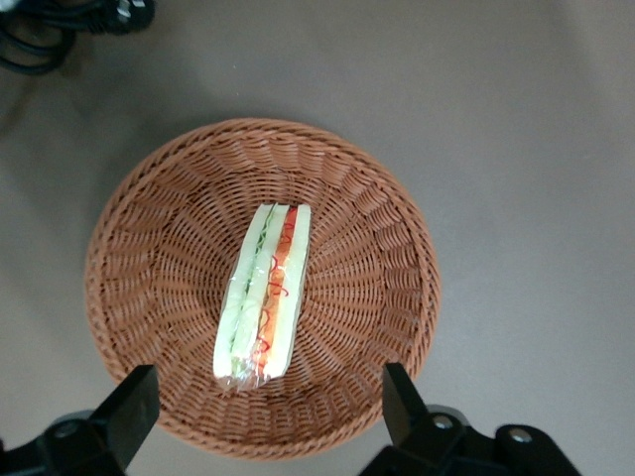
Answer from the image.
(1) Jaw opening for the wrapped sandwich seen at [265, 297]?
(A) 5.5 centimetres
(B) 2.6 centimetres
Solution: (A)
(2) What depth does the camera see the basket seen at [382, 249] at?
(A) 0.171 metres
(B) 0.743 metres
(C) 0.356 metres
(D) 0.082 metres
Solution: (C)
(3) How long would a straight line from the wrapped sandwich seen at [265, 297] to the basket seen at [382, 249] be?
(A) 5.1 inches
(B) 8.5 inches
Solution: (A)
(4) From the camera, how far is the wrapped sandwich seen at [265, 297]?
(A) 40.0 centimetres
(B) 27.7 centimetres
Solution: (B)
